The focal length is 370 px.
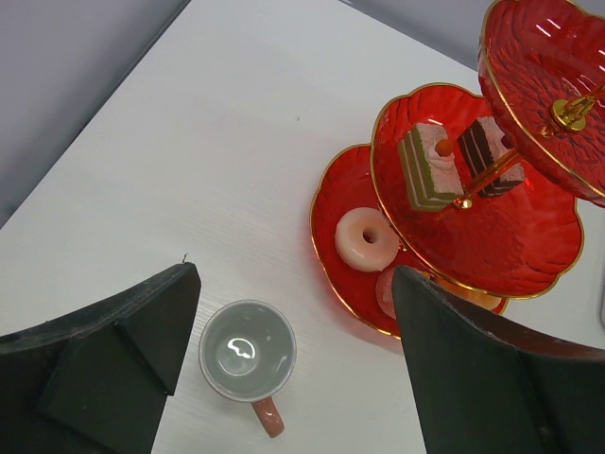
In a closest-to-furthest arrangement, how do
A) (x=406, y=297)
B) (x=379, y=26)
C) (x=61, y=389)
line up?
(x=61, y=389), (x=406, y=297), (x=379, y=26)

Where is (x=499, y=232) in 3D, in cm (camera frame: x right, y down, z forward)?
(16.5, 0.1, 31.3)

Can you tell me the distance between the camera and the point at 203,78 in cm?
44.8

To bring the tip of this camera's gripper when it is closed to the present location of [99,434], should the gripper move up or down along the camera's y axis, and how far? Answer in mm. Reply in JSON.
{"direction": "down", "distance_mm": 28}

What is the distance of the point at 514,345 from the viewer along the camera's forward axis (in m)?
0.071

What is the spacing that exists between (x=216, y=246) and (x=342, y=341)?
15.8 centimetres

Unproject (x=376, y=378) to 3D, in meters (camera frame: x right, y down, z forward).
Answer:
(0.069, 0.145, 0.360)

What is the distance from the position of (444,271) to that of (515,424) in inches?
8.23

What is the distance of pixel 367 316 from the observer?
0.359m

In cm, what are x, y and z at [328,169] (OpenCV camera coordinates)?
(2.3, -6.4, 39.2)

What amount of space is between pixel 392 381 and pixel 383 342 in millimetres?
38

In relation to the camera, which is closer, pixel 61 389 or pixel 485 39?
pixel 61 389

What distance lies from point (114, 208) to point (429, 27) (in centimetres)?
53.7

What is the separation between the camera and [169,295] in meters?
0.117

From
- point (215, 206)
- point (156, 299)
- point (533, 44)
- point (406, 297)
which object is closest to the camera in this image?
point (156, 299)

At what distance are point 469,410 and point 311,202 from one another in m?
0.307

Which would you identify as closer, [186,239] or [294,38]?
[186,239]

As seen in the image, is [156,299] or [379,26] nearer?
[156,299]

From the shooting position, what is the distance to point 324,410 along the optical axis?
338mm

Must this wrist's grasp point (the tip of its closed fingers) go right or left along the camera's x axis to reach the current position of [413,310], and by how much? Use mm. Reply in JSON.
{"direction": "right", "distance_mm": 39}

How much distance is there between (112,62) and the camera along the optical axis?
1.399 ft

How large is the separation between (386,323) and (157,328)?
28.7 centimetres

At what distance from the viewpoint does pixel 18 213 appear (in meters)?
0.340

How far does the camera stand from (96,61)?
0.410 meters

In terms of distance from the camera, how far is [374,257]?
373 millimetres

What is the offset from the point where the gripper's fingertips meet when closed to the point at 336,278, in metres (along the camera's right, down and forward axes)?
(0.034, 0.031, 0.219)

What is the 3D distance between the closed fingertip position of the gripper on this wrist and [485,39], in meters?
0.160
